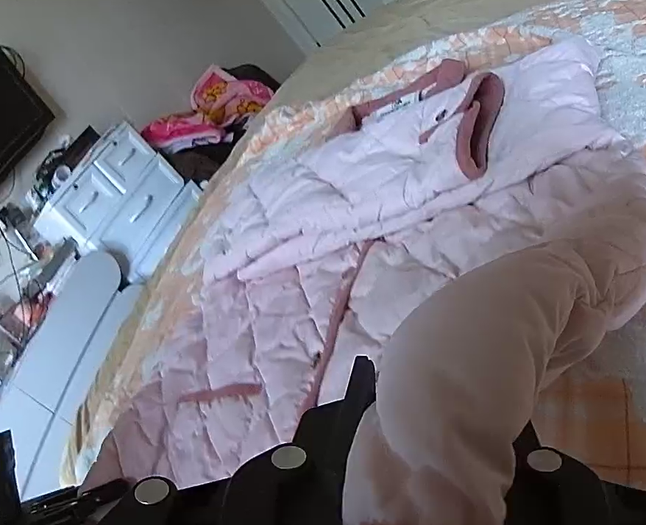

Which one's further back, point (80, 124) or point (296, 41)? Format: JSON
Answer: {"estimate": "point (296, 41)"}
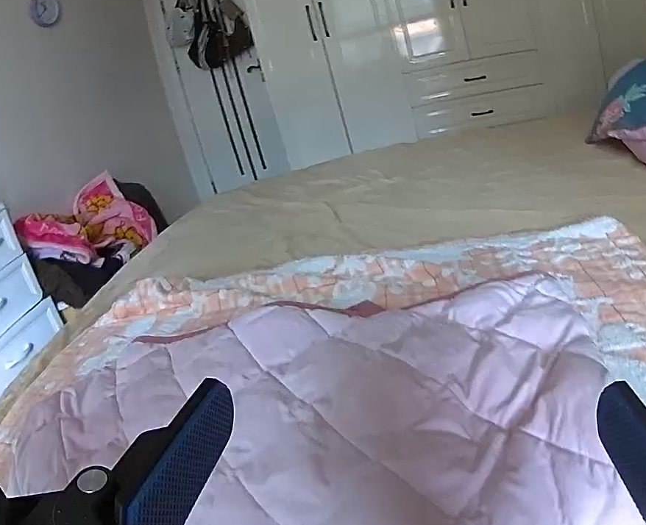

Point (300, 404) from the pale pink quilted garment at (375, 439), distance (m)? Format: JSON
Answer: {"estimate_m": 0.07}
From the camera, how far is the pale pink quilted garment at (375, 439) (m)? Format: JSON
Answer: {"estimate_m": 0.28}
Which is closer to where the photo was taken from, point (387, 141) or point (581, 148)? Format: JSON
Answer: {"estimate": "point (581, 148)"}
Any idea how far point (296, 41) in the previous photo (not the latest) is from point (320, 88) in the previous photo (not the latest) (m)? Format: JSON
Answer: {"estimate_m": 2.68}
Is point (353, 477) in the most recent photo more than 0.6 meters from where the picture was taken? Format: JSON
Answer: {"estimate": false}
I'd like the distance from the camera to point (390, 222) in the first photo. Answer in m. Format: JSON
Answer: {"estimate_m": 0.41}
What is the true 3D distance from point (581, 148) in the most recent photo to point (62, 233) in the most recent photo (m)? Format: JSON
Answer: {"estimate_m": 1.96}
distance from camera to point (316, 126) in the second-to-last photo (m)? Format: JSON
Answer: {"estimate_m": 0.90}
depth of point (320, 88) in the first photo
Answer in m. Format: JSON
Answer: {"estimate_m": 1.14}
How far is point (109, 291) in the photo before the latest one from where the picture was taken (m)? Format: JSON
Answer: {"estimate_m": 1.52}
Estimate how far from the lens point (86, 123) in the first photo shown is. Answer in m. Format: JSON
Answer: {"estimate_m": 1.95}
